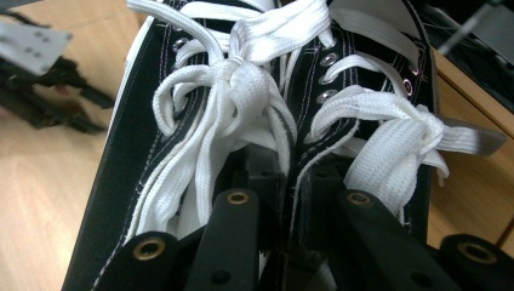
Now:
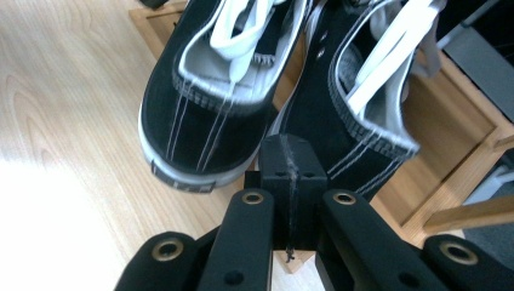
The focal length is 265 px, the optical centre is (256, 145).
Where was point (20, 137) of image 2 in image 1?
[24, 212]
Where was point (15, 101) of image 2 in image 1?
[18, 173]
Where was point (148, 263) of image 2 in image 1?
on the gripper
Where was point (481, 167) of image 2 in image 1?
out of view
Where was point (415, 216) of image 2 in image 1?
out of view
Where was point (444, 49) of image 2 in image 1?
[472, 32]
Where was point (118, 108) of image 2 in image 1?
hidden
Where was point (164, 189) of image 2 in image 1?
hidden
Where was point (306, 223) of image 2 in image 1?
on the gripper
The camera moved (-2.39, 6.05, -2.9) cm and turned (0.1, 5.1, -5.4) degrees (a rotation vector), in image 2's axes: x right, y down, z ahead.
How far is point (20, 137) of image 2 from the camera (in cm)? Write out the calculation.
In image 1: (24, 212)
Lens distortion: small
Corrected for the turn = (24, 212) rotated by (-0.1, -5.1, 5.4) degrees = (-27, 193)
Parallax in y = 193 − 137 = 56 px
Pixels from centre = 193 − 145 = 48 px
Depth = (focal length × move down − pixels from centre × move ahead) / parallax = (265 × 6.05 − 48 × (-2.9)) / 56 = (1603.25 − (-139.2)) / 56 = 1742.45 / 56 = 31.1 cm
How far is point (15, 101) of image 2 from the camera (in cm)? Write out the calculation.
In image 1: (18, 173)
Lens distortion: small
Corrected for the turn = (18, 173) rotated by (-0.1, -5.1, 5.4) degrees = (-30, 150)
Parallax in y = 150 − 101 = 49 px
Pixels from centre = 150 − 145 = 5 px
Depth = (focal length × move down − pixels from centre × move ahead) / parallax = (265 × 6.05 − 5 × (-2.9)) / 49 = (1603.25 − (-14.5)) / 49 = 1617.75 / 49 = 33.0 cm
